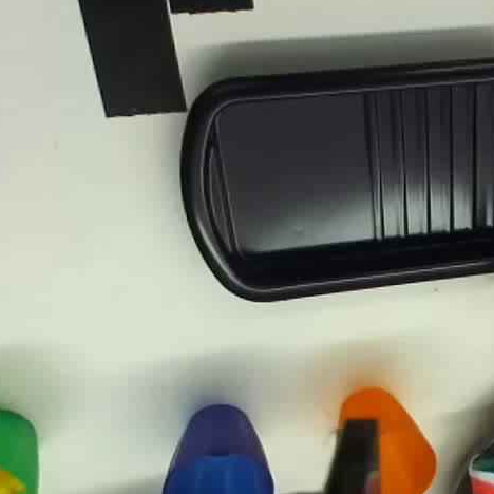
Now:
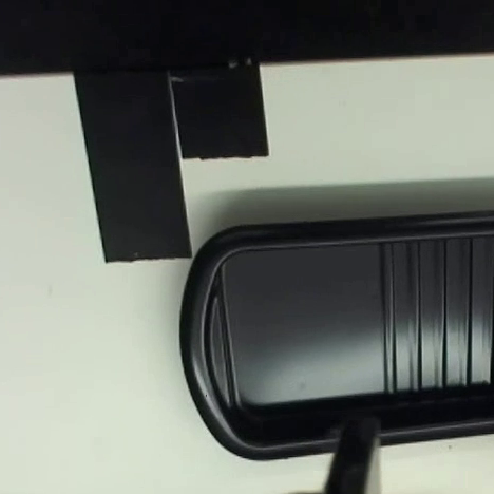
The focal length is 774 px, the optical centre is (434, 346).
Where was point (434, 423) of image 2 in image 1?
[420, 266]
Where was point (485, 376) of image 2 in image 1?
[466, 222]
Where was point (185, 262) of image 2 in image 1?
[181, 116]
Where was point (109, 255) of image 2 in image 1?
[109, 111]
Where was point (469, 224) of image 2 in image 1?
[447, 72]
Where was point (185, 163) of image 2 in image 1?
[174, 17]
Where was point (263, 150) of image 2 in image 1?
[248, 3]
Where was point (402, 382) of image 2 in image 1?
[389, 229]
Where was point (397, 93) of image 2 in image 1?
out of view
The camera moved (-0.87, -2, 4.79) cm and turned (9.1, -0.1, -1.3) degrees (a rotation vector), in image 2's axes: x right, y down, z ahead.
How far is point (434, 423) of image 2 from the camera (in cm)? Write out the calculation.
In image 1: (420, 266)
Lens distortion: small
Corrected for the turn = (420, 266) rotated by (-9.1, 0.1, 1.3) degrees = (422, 389)
Shift in y = 389 − 423 = -34 px
Pixels from centre = 389 − 346 = 43 px
Depth = (focal length × move down − pixels from centre × move ahead) ÷ shift = (774 × (-2) − 43 × 4.79) ÷ (-34) = (-1548 − 205.97) ÷ (-34) = -1753.97 ÷ (-34) = 51.6 cm
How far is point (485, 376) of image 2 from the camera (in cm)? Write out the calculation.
In image 1: (466, 222)
Lens distortion: small
Corrected for the turn = (466, 222) rotated by (-9.1, 0.1, 1.3) degrees = (468, 347)
Shift in y = 347 − 376 = -29 px
Pixels from centre = 347 − 346 = 1 px
Depth = (focal length × move down − pixels from centre × move ahead) ÷ shift = (774 × (-2) − 1 × 4.79) ÷ (-29) = (-1548 − 4.79) ÷ (-29) = -1552.79 ÷ (-29) = 53.5 cm
